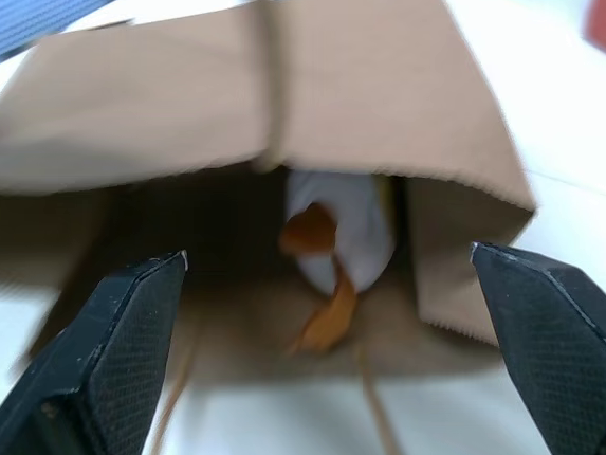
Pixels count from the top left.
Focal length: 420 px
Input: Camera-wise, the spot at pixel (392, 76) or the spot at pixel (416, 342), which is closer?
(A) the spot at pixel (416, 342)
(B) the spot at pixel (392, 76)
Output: (B) the spot at pixel (392, 76)
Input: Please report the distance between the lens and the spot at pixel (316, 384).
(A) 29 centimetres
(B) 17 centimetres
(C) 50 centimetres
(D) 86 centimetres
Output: (B) 17 centimetres
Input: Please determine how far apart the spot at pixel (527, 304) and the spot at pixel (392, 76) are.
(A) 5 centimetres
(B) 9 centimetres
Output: (B) 9 centimetres
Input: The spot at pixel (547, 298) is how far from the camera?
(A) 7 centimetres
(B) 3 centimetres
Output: (A) 7 centimetres
